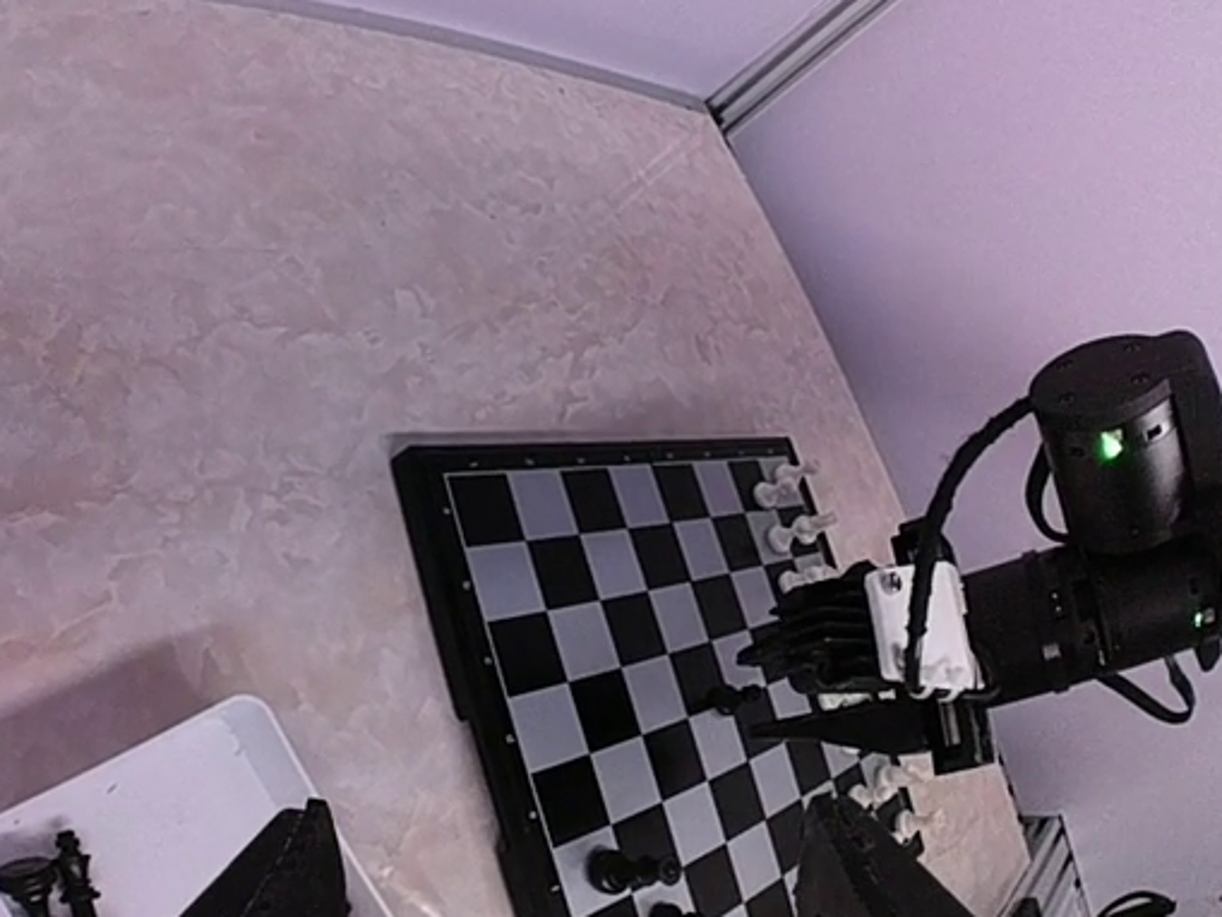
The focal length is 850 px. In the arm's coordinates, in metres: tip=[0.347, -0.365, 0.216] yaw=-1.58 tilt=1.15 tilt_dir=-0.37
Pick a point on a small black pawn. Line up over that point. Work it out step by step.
Small black pawn: at (30, 877)
Going straight down, the gripper lands at: (177, 865)
Error right in the image: about -0.048 m
Error up in the image: about -0.012 m
Image right, in the arm's axes = (cos(yaw), sin(yaw)) = (cos(-1.58), sin(-1.58)) = (-0.009, -1.000)
Image up, in the arm's axes = (-sin(yaw), cos(yaw)) = (1.000, -0.009)
Move = error right * image right + error up * image up = -0.048 * (-0.009, -1.000) + (-0.012) * (1.000, -0.009) = (-0.012, 0.048) m
Goal = tip + move = (0.347, -0.365) + (-0.012, 0.048) = (0.335, -0.317) m
Length of the move = sqrt((-0.012)^2 + 0.048^2) = 0.049 m
Already lined up (within 0.02 m)? 0.049 >= 0.02, so no
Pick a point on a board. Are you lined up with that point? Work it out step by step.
Board: at (598, 577)
Going straight down, the gripper lands at: (177, 865)
Error right in the image: about 0.167 m
Error up in the image: about 0.141 m
Image right, in the arm's axes = (cos(yaw), sin(yaw)) = (cos(-1.58), sin(-1.58)) = (-0.009, -1.000)
Image up, in the arm's axes = (-sin(yaw), cos(yaw)) = (1.000, -0.009)
Move = error right * image right + error up * image up = 0.167 * (-0.009, -1.000) + 0.141 * (1.000, -0.009) = (0.139, -0.168) m
Goal = tip + move = (0.347, -0.365) + (0.139, -0.168) = (0.486, -0.533) m
Length of the move = sqrt(0.139^2 + (-0.168)^2) = 0.218 m
Lined up (within 0.02 m)? 0.218 >= 0.02, so no
